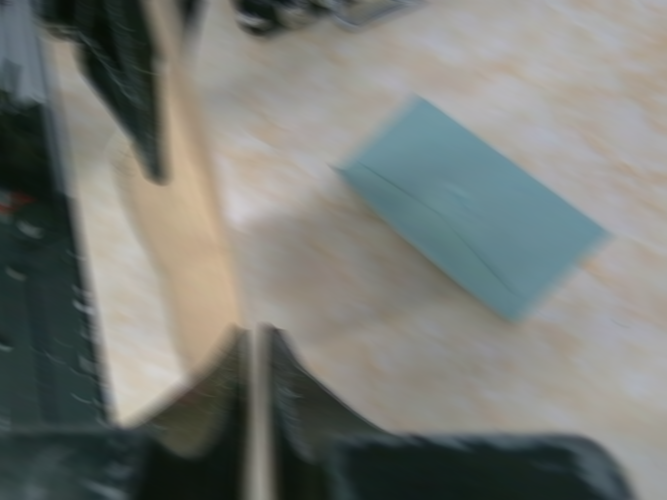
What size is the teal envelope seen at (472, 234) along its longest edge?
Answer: 21.9 centimetres
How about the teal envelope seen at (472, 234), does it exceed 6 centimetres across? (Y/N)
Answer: Y
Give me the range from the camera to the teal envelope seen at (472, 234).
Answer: 44.0 centimetres
